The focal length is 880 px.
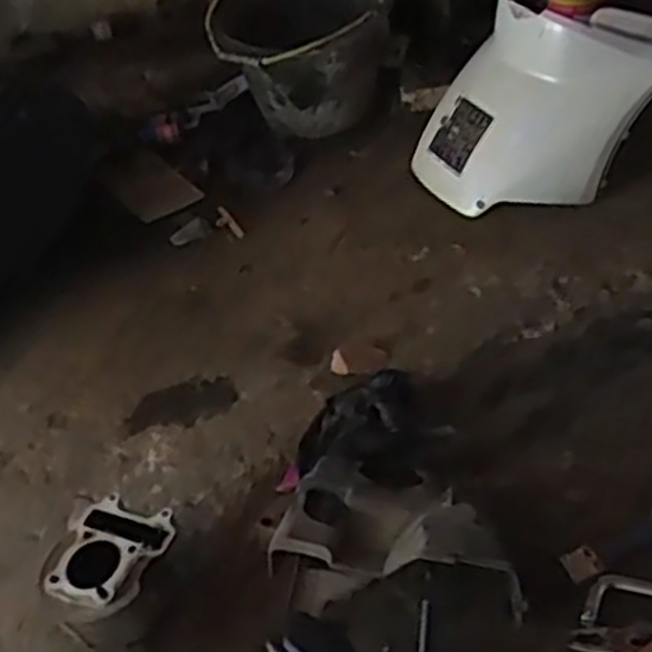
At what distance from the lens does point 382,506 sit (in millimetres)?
843

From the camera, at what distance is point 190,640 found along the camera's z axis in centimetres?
81.6

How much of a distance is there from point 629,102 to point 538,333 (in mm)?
347

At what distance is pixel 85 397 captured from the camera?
1.135 metres

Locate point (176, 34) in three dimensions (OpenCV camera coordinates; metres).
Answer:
(-0.255, -0.498, 1.507)

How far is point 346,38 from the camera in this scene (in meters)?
1.282

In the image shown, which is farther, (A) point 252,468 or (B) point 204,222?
(B) point 204,222

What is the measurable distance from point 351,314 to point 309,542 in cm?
35.0

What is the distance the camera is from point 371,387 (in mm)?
1010

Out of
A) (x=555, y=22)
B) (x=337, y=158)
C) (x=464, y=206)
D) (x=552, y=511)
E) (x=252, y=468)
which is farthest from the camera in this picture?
(x=337, y=158)

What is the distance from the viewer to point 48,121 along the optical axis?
1.257 m

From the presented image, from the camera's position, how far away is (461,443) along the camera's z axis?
0.949 m

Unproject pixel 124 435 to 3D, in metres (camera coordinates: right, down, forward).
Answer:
(-0.237, 0.129, 1.048)

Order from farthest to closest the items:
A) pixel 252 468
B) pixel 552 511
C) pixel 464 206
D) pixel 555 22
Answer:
pixel 464 206
pixel 555 22
pixel 252 468
pixel 552 511

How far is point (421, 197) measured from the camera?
125.2 centimetres

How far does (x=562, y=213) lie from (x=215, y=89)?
2.161 feet

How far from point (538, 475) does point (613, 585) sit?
0.497 feet

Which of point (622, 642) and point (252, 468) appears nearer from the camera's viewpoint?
point (622, 642)

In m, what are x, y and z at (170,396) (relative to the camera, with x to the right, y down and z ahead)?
(-0.190, 0.086, 1.084)

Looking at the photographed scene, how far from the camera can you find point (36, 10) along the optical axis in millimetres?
1475

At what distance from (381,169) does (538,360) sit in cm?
43.9

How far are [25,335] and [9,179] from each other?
21.6cm

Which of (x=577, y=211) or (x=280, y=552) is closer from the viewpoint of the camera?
(x=280, y=552)
